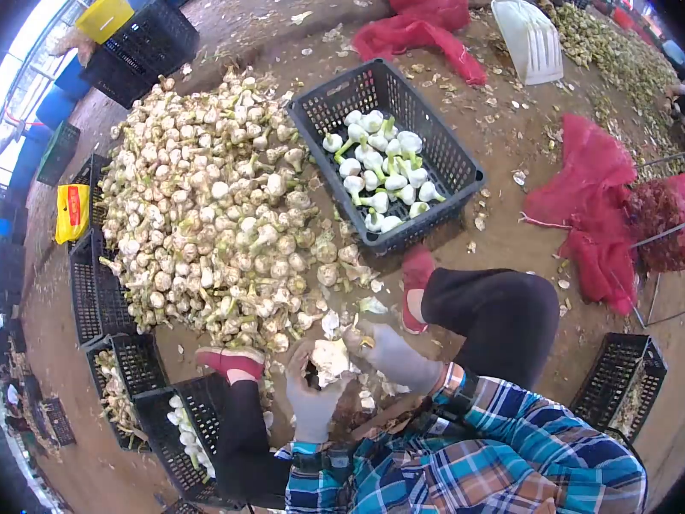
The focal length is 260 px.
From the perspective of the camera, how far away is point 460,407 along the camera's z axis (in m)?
0.30

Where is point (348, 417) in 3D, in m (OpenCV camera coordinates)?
(0.020, 0.473, 0.677)

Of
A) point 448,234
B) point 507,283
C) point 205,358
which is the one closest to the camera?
point 507,283

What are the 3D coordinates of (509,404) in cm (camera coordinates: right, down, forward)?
(23.1, 20.1, 26.7)

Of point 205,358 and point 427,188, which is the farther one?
point 205,358

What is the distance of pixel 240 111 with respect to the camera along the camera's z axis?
2.668 ft

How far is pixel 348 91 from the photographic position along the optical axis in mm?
634

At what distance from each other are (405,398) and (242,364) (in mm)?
474

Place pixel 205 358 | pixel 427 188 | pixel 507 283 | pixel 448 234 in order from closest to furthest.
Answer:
pixel 507 283 → pixel 427 188 → pixel 448 234 → pixel 205 358

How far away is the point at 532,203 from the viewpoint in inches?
26.73

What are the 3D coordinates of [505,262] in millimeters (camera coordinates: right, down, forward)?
(484, 12, 675)

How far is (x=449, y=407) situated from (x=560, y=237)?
0.72 meters

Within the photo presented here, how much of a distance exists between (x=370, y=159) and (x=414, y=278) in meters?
0.34

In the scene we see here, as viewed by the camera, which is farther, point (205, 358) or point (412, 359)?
point (205, 358)

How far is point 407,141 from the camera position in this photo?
641 millimetres

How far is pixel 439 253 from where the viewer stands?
71.8cm

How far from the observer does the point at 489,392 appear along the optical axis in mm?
289

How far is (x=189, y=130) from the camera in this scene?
2.276 feet

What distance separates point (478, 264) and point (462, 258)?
0.169ft

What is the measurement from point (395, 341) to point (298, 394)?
160 millimetres

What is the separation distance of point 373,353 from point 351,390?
1.416ft

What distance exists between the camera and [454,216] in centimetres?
70.2
